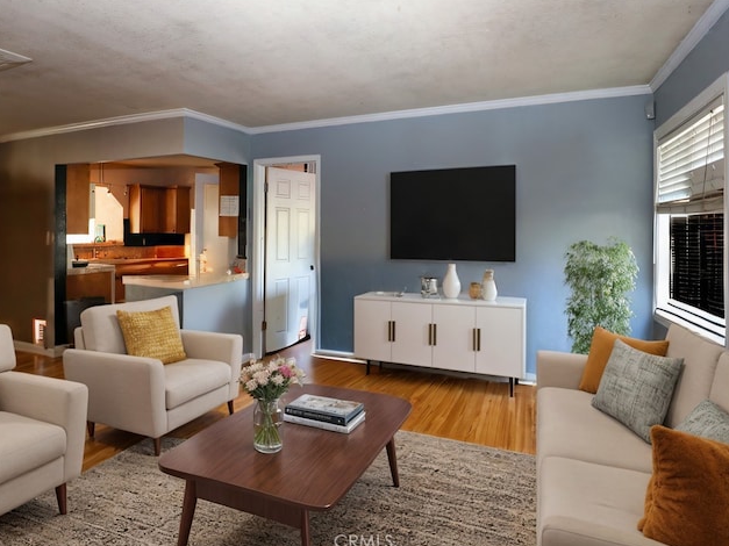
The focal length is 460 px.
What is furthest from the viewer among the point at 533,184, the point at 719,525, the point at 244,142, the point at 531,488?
the point at 244,142

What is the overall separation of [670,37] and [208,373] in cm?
365

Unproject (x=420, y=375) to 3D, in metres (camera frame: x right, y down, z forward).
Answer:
(0.54, 1.00, 4.48)

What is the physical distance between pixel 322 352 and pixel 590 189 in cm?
309

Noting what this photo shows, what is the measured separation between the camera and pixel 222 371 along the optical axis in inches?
127

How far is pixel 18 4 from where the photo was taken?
243cm

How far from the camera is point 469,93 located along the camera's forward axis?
3.99 metres

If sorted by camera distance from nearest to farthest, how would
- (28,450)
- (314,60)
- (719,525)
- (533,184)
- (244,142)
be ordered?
(719,525)
(28,450)
(314,60)
(533,184)
(244,142)

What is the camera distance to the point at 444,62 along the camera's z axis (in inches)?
129

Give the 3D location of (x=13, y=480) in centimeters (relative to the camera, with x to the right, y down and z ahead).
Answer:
(-147, 87, 194)

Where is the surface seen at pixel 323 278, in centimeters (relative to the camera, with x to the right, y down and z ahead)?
(-44, 6, 502)

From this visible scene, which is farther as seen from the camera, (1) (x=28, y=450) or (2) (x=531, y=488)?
(2) (x=531, y=488)

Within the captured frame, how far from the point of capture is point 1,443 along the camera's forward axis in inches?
75.3

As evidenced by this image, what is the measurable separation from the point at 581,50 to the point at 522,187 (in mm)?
1324

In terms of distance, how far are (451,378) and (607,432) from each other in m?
2.35

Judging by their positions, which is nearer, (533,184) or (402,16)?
(402,16)

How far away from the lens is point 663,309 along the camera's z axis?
3.66 m

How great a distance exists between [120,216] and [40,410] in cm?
625

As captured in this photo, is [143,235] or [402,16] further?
[143,235]

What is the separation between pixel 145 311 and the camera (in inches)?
128

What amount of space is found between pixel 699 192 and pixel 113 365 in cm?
376

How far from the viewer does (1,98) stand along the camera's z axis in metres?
4.13

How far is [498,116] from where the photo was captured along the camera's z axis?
426 centimetres
